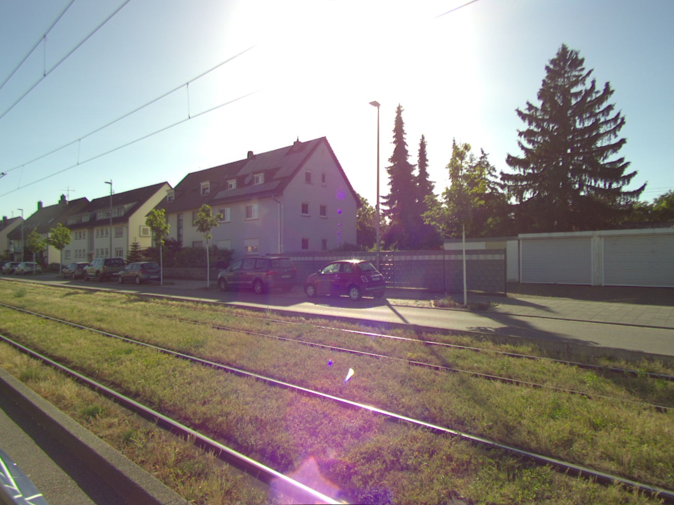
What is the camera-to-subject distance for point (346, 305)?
1522 cm

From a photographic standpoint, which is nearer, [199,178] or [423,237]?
[423,237]

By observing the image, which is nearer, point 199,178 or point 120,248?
point 199,178

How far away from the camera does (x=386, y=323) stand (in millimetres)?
10230

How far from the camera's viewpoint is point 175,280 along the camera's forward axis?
31.8 meters

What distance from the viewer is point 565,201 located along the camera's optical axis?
34.6 metres

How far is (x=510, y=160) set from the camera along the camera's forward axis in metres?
36.8

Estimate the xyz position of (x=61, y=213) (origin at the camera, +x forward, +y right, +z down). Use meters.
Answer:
(76.48, -50.50, -7.03)

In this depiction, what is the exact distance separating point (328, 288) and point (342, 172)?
23.6 meters

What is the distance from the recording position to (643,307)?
13257 millimetres

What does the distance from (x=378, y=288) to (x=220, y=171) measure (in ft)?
113

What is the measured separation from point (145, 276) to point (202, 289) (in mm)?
5729

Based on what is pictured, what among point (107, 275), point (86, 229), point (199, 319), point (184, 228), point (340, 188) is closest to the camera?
point (199, 319)

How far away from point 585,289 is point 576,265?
1.34 m

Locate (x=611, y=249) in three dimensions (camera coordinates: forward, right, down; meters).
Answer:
(17.46, 11.32, -0.11)

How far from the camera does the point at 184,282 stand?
3086cm

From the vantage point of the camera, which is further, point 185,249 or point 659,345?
point 185,249

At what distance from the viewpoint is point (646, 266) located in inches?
657

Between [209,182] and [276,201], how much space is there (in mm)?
12087

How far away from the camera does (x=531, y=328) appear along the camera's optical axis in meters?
9.55

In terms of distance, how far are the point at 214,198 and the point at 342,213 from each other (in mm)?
12208

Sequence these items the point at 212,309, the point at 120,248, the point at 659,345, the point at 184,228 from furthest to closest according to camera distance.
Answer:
the point at 120,248 → the point at 184,228 → the point at 212,309 → the point at 659,345

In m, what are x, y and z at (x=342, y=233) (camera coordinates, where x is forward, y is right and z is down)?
(38.51, 0.51, -1.66)
